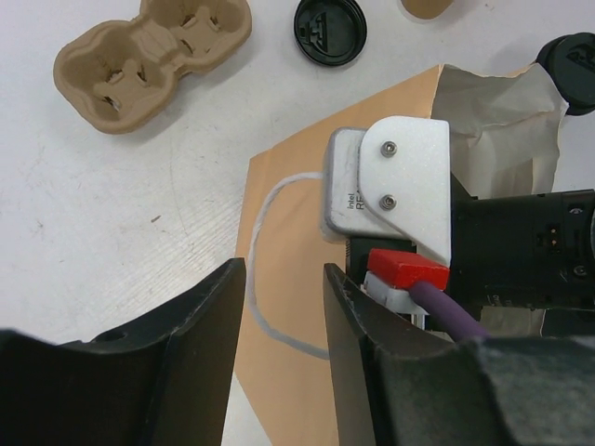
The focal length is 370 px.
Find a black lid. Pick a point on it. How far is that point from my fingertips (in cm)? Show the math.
Where the fingertips would meet: at (283, 269), depth ≈ 14.9 cm
Black lid: at (329, 27), depth ≈ 45.0 cm
Ahead = object depth − fingertip depth = 45.0 − 14.9 = 30.1 cm
Right of the fingertips ≈ 4.7 cm
Down from the fingertips ≈ -26.5 cm
Distance = √(ahead² + right² + down²) = √(30.1² + 4.7² + (-26.5)²) = 40.4 cm
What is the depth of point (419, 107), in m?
0.171
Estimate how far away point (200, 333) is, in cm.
8.3
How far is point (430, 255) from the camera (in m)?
0.124
